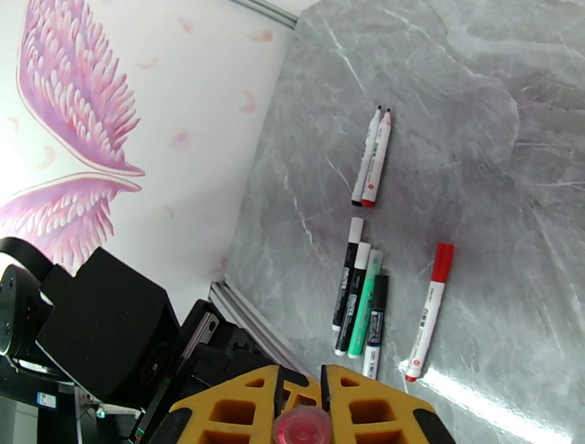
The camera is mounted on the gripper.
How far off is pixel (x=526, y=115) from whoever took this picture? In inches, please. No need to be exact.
9 inches or so.

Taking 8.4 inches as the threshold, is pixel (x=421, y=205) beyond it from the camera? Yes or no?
Yes.

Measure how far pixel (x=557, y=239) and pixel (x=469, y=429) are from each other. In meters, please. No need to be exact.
My estimate is 0.19 meters.

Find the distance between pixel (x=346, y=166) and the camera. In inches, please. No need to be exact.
17 inches or so.

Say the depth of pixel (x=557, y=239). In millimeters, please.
Looks like 188 millimeters.

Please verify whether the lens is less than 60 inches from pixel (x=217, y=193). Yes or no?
Yes.

